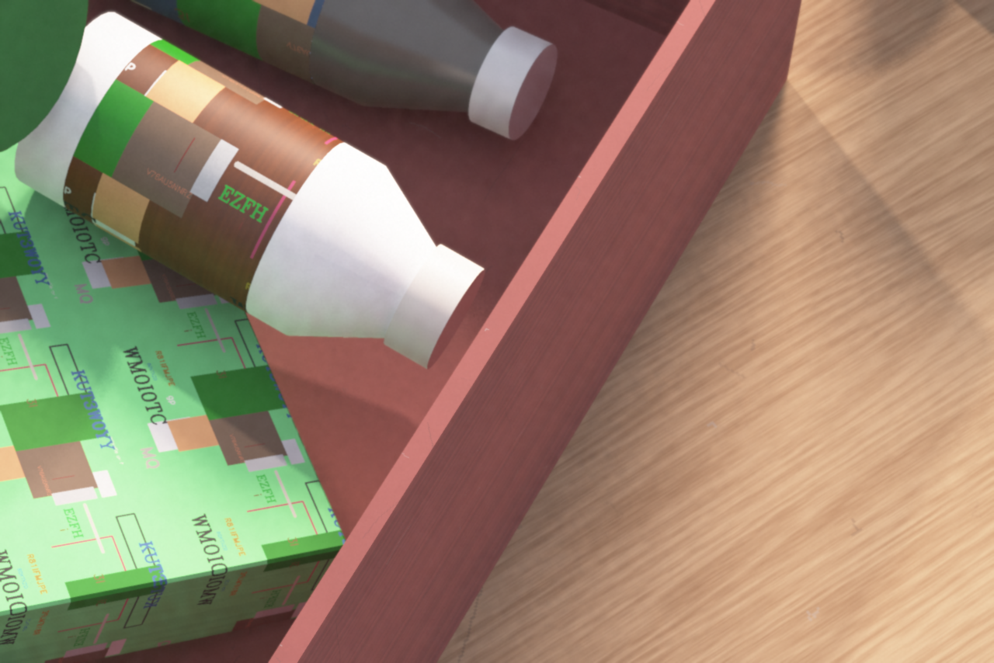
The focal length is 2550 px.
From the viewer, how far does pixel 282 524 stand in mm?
647

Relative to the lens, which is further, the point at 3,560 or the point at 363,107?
the point at 363,107

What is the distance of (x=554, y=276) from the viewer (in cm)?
60.6

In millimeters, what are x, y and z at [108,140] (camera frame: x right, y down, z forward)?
(-99, -49, 647)

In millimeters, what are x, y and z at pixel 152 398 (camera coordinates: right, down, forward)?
(-89, 17, 657)

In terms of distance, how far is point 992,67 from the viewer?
0.775m

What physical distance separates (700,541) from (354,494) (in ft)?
0.312

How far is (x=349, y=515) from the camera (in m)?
0.691

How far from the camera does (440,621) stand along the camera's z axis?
0.655 m

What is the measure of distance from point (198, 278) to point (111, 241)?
0.037 metres

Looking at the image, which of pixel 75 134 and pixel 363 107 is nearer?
pixel 75 134

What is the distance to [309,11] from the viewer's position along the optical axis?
728 millimetres

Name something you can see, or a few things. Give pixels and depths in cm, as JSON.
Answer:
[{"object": "bottle", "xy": [243, 197], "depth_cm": 64.3}]

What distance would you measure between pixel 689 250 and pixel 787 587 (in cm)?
11.0

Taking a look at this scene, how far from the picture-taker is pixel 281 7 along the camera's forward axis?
0.730 m

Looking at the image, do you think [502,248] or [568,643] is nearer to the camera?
[568,643]

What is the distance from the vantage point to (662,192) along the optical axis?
676 mm

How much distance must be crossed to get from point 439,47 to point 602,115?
62mm
